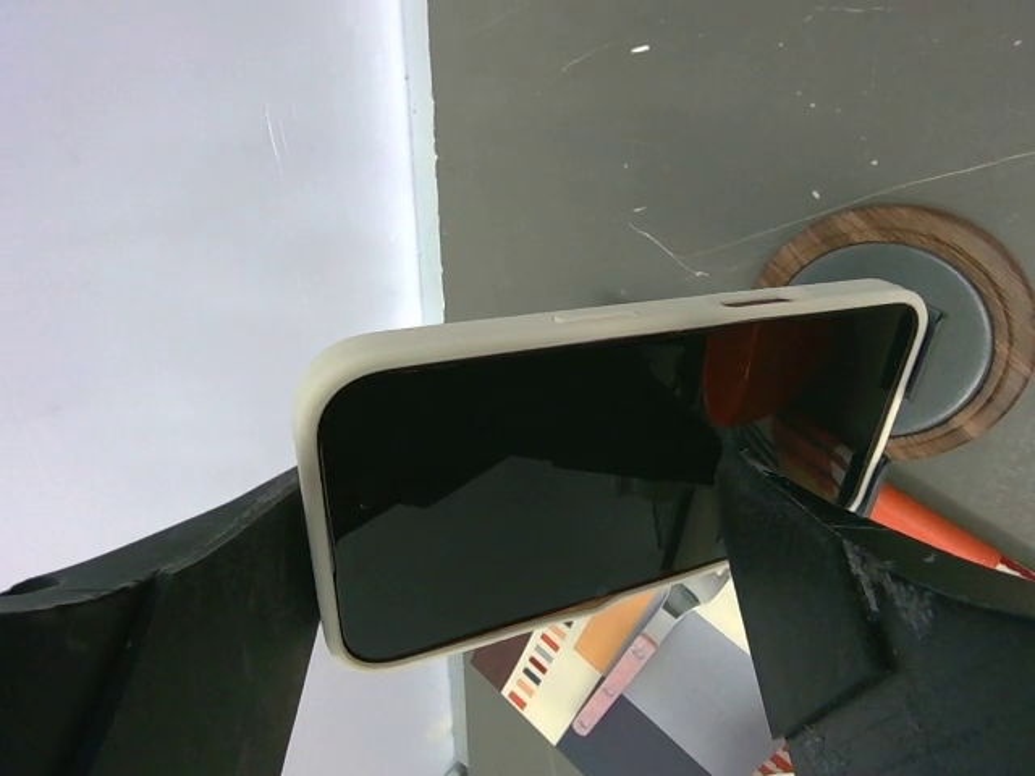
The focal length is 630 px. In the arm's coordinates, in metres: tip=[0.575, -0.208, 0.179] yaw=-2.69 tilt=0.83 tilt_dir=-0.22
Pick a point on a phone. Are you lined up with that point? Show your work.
Phone: at (505, 472)
Where the gripper would land if lowered vertically: (529, 470)
Error right in the picture ≈ 0.015 m, after correcting for the viewing angle (in raw pixels, the point is left of the landing spot)
Error up in the picture ≈ 0.015 m
Picture right, in the arm's axes = (cos(yaw), sin(yaw)) = (cos(-2.69), sin(-2.69)) = (-0.900, -0.436)
Picture up, in the arm's axes = (-sin(yaw), cos(yaw)) = (0.436, -0.900)
Move = error right × picture right + error up × picture up = 0.015 × (-0.900, -0.436) + 0.015 × (0.436, -0.900) = (-0.007, -0.020) m
Goal = tip + move = (0.575, -0.208) + (-0.007, -0.020) = (0.568, -0.228) m
Length of the move = √((-0.007)² + (-0.020)²) = 0.021 m
Lined up (within 0.02 m)? 0.021 ≥ 0.02, so no
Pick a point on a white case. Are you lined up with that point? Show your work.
White case: at (367, 354)
Where the gripper would land if lowered vertically: (529, 470)
Error right in the picture ≈ 0.005 m, after correcting for the viewing angle (in raw pixels, the point is left of the landing spot)
Error up in the picture ≈ 0.041 m
Picture right, in the arm's axes = (cos(yaw), sin(yaw)) = (cos(-2.69), sin(-2.69)) = (-0.900, -0.436)
Picture up, in the arm's axes = (-sin(yaw), cos(yaw)) = (0.436, -0.900)
Move = error right × picture right + error up × picture up = 0.005 × (-0.900, -0.436) + 0.041 × (0.436, -0.900) = (0.013, -0.039) m
Goal = tip + move = (0.575, -0.208) + (0.013, -0.039) = (0.588, -0.247) m
Length of the move = √(0.013² + (-0.039)²) = 0.041 m
Lined up (within 0.02 m)? 0.041 ≥ 0.02, so no
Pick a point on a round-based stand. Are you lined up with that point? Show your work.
Round-based stand: at (975, 367)
Where the gripper would land if lowered vertically: (529, 470)
Error right in the picture ≈ 0.069 m
Error up in the picture ≈ 0.001 m
Picture right, in the arm's axes = (cos(yaw), sin(yaw)) = (cos(-2.69), sin(-2.69)) = (-0.900, -0.436)
Picture up, in the arm's axes = (-sin(yaw), cos(yaw)) = (0.436, -0.900)
Move = error right × picture right + error up × picture up = 0.069 × (-0.900, -0.436) + 0.001 × (0.436, -0.900) = (-0.062, -0.031) m
Goal = tip + move = (0.575, -0.208) + (-0.062, -0.031) = (0.513, -0.239) m
Length of the move = √((-0.062)² + (-0.031)²) = 0.069 m
Lined up (within 0.02 m)? 0.069 ≥ 0.02, so no
